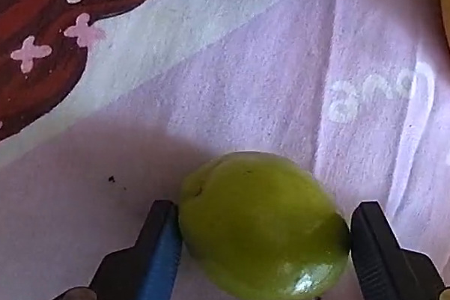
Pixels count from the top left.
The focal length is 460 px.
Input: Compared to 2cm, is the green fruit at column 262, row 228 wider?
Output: Yes
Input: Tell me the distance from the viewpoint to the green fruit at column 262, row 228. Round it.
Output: Roughly 11cm
